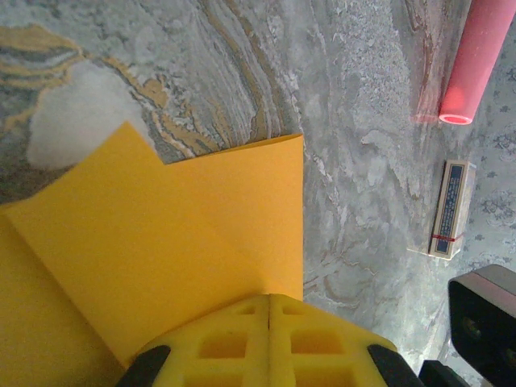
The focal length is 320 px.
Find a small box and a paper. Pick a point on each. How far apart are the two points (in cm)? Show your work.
Small box: at (457, 185), depth ≈ 27.6 cm
Paper: at (153, 245), depth ≈ 6.2 cm
Gap in the image plane ≈ 19.4 cm
Depth gap = 27.6 - 6.2 = 21.4 cm
Total distance = √(gap in the image plane² + depth gap²) = √(19.4² + 21.4²) = 28.9 cm
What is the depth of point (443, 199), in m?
0.283
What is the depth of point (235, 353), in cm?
7.2
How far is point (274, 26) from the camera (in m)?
0.082
